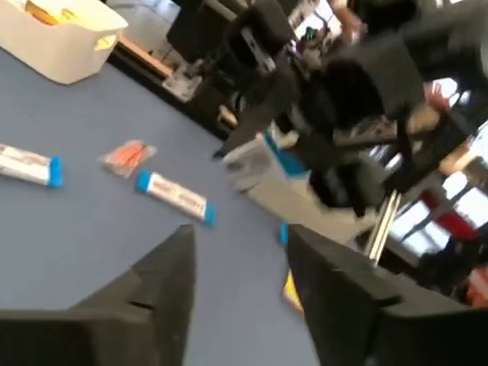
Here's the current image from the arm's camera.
Quick question: up or down in the image to get the gripper away from the white bin at (x=58, y=49)?
Answer: down
In the frame, is the white bin at (x=58, y=49) right or left of the jaws?
Answer: left
Would a 13 cm advance of the gripper push its fingertips past the spot where they're even with the white bin at (x=58, y=49)? Yes or no?
Answer: no
